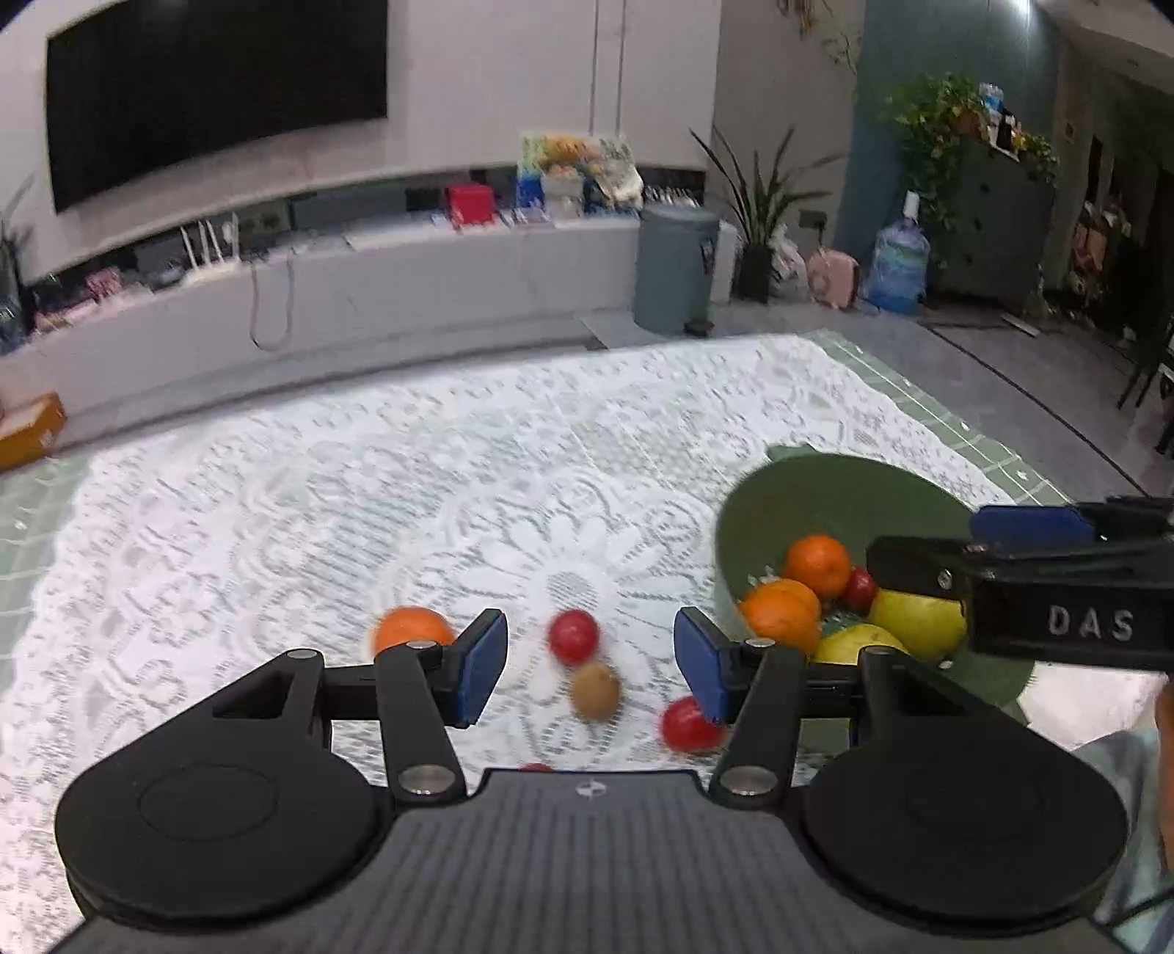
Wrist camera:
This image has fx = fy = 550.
Is it wrong to say that the small red fruit seen at [855, 588] sits right of the brown kiwi seen at [593, 690] from the camera's point of view?
no
Assuming the lens faces north, is the small red fruit seen at [855, 588] east or west of the brown kiwi seen at [593, 690]?
east
Would the right arm have the shorter reach to the bowl seen at [844, 487], if arms stood at the photo's left and right edges?
yes
